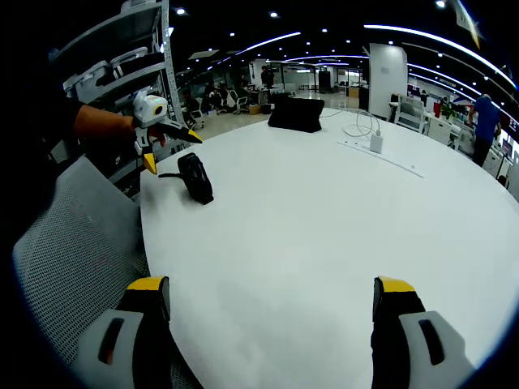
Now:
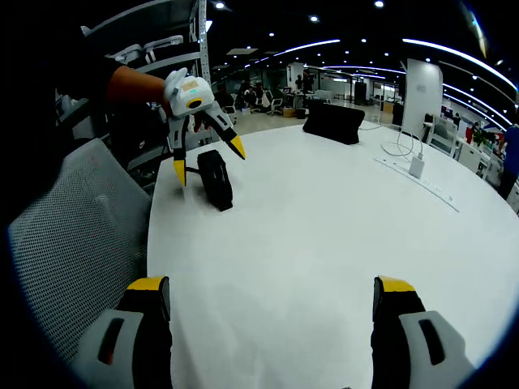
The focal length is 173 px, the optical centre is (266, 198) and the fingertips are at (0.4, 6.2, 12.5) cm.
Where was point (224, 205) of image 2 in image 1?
[206, 198]
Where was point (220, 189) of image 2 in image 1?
[201, 185]
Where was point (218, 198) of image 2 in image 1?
[200, 194]
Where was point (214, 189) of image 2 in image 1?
[195, 186]
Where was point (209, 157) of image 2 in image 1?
[187, 160]
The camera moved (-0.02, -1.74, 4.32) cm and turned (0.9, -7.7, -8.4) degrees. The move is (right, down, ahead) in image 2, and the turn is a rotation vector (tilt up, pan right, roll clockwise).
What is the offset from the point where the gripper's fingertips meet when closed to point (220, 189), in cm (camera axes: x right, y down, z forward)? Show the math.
Match in image 1: (201, 185)
Lens distortion: small
With the camera's turn undone = (201, 185) rotated by (-0.9, 7.7, 8.4) degrees = (229, 181)
Shift in x = 229 − 220 = 9 px, too small to triangulate
Depth ≈ 27.9 cm
Right of the camera ≈ -7.6 cm
Down from the camera ≈ -1.6 cm
Offset = (right, down, depth) − fingertips = (-7.6, -1.6, 27.9) − (0.4, 6.2, 12.5) = (-8.0, -7.8, 15.4) cm
Between the fingers? no
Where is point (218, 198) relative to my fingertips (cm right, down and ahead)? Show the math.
Match in image 1: (200, 194)
Lens distortion: small
With the camera's turn undone = (200, 194) rotated by (-0.9, 7.7, 8.4) degrees = (226, 189)
Shift in y = 189 − 198 = -9 px, too small to triangulate
Depth ≈ 28.4 cm
Right of the camera = (x − centre x) × depth ÷ focal length = (218 − 266) × 28.4 ÷ 173 = -7.9 cm
Down from the camera = (y − centre y) × depth ÷ focal length = (198 − 198) × 28.4 ÷ 173 = 0.0 cm
Offset = (right, down, depth) − fingertips = (-7.9, 0.0, 28.4) − (0.4, 6.2, 12.5) = (-8.3, -6.2, 15.9) cm
Between the fingers? no
